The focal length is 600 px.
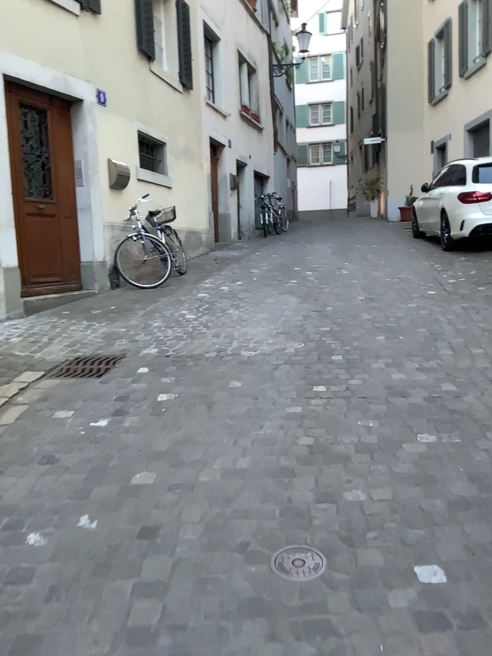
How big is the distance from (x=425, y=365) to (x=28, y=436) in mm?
2388

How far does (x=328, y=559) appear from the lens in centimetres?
202

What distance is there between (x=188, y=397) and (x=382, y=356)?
1.38 metres

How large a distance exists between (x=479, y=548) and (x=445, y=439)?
2.71ft

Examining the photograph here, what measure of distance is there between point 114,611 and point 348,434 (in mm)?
1439

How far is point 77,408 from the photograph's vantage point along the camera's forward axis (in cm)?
343

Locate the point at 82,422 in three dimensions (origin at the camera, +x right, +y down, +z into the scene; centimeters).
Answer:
(-87, 50, 323)

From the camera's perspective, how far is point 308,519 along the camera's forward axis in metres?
2.25

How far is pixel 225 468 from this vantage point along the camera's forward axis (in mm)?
2672

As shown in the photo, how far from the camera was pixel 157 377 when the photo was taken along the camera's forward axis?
390 cm

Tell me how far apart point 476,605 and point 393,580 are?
246mm

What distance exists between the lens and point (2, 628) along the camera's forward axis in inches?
70.9

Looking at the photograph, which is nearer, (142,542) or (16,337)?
(142,542)

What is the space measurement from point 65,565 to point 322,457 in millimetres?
1173

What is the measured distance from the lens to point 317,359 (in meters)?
4.07

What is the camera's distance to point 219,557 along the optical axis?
6.80 feet

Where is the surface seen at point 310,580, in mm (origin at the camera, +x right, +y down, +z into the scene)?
(205, 791, 1930)

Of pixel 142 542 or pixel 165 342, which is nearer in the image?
pixel 142 542

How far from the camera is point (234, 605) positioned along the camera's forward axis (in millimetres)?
1843

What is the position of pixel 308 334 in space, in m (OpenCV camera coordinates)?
(0.48, 0.05, 4.70)
